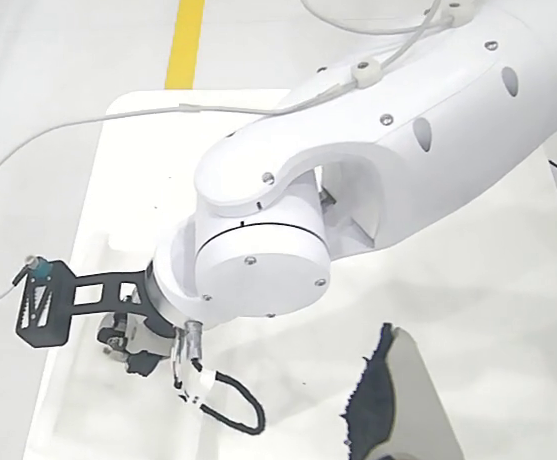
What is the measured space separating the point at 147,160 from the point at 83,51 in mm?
1374

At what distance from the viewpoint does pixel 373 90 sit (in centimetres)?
27.8

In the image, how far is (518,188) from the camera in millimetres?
719

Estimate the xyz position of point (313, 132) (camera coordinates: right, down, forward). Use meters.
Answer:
(0.017, -0.050, 0.273)

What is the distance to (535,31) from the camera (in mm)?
280

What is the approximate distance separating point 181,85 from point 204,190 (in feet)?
5.096

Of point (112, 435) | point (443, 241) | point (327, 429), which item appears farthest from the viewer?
point (443, 241)

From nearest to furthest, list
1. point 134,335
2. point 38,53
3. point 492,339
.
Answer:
point 134,335
point 492,339
point 38,53

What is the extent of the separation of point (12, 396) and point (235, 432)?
0.807 metres

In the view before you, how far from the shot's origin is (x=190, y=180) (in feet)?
2.217

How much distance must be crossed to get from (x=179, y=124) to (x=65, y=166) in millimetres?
890

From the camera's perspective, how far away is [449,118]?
272 millimetres

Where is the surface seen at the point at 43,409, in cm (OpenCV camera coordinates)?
(-23.0, 18.2, 43.2)

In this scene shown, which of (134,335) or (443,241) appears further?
(443,241)

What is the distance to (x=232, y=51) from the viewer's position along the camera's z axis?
1847mm

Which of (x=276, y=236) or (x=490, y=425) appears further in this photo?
(x=490, y=425)

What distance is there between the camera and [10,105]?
1.609 meters

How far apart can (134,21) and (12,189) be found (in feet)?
2.972

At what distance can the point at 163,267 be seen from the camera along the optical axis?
0.334 metres

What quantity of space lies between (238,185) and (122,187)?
0.433m

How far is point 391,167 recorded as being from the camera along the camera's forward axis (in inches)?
10.90

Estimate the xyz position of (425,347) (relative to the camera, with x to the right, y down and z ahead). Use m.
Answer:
(0.156, 0.129, 0.580)

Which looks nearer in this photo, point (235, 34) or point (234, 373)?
point (234, 373)
